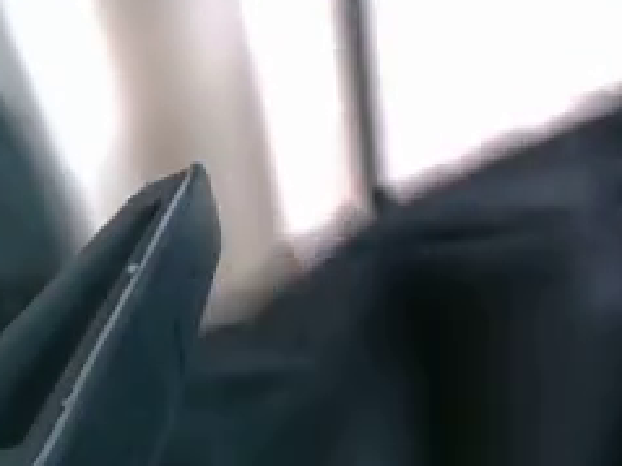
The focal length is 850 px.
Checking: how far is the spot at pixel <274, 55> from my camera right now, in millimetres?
737

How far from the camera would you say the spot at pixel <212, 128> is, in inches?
29.0

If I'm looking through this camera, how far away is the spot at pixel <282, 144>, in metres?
0.787

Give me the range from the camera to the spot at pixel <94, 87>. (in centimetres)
67.0

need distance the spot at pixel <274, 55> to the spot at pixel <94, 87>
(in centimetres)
15.1

